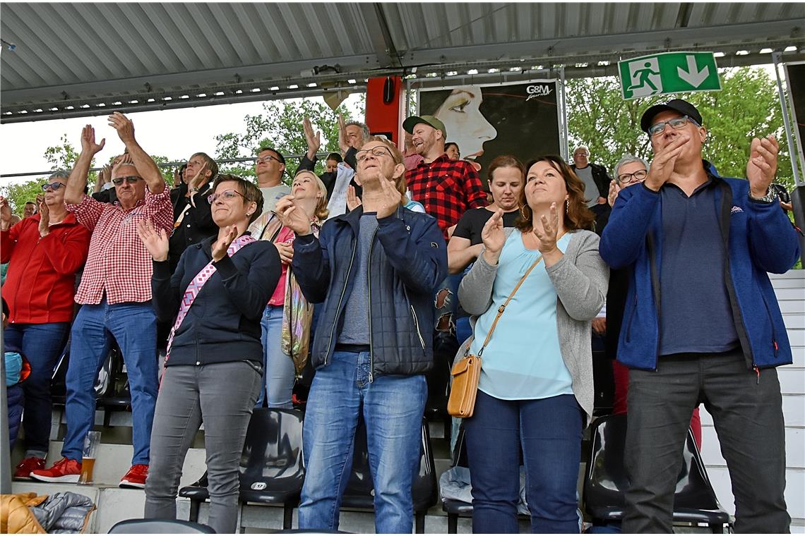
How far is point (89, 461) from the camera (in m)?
3.53
